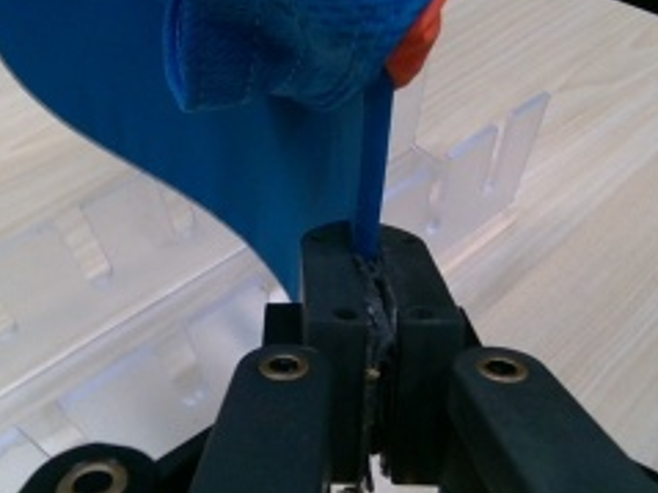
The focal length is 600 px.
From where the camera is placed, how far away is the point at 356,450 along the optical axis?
84 millimetres

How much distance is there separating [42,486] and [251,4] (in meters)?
0.06

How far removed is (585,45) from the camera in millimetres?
417

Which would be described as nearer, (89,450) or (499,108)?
(89,450)

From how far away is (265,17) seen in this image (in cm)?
8.3

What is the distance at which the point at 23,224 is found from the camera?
0.29 metres

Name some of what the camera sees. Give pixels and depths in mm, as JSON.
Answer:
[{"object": "rack", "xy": [1, 329], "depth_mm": 209}]

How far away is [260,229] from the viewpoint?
17.7 cm

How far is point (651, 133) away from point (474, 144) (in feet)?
0.58

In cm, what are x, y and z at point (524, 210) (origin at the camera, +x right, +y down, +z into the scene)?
(9.7, -1.8, 30.2)

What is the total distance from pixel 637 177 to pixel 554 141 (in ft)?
0.15

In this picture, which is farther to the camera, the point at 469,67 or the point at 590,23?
the point at 590,23

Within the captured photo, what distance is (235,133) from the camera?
161 millimetres

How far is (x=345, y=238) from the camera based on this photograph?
114 millimetres

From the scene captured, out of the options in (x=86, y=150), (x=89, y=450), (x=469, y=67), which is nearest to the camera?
(x=89, y=450)

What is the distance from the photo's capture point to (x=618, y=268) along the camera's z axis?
0.28m

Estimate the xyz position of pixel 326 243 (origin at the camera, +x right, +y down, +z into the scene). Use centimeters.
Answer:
(-0.1, 0.0, 11.0)
